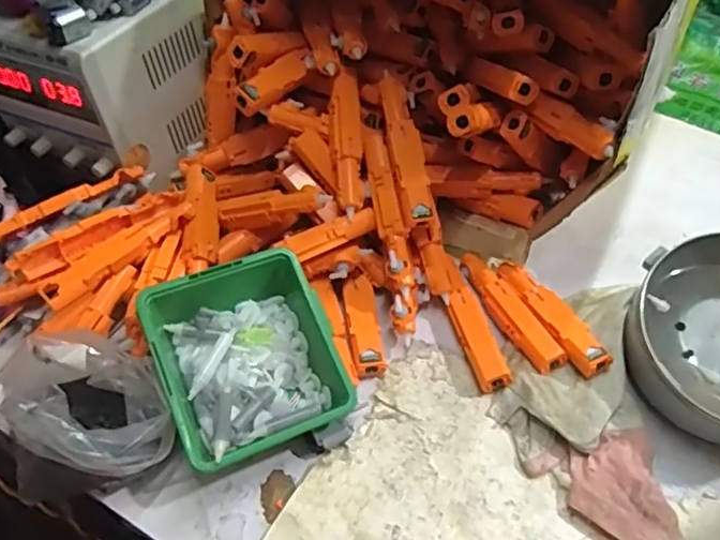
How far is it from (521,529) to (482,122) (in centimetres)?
27.2

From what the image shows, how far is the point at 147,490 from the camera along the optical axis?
0.407m

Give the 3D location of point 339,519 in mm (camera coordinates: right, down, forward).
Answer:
(-13, 157, 396)

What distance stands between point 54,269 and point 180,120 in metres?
0.154

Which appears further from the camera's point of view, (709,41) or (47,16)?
(709,41)

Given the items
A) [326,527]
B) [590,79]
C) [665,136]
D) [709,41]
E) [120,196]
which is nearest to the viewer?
[326,527]

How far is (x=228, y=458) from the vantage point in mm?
388

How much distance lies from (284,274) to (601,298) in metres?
0.249

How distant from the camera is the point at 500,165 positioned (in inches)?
19.50

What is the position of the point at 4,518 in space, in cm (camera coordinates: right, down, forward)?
(-50.5, 35.4, 92.1)

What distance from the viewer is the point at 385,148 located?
0.481 metres

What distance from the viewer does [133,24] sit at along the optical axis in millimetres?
450

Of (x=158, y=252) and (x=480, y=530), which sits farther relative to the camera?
(x=158, y=252)

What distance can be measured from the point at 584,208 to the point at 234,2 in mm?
349

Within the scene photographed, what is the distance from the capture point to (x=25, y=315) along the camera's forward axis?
456 mm

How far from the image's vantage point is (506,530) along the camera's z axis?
0.396 m

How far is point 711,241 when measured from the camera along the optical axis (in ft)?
1.445

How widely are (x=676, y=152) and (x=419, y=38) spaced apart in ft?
0.985

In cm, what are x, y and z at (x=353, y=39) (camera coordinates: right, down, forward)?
(-0.5, -17.6, 47.9)

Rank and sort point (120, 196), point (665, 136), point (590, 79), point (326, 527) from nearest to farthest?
point (326, 527) → point (590, 79) → point (120, 196) → point (665, 136)

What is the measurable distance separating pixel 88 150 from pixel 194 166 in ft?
0.257

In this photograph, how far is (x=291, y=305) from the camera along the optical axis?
18.11 inches
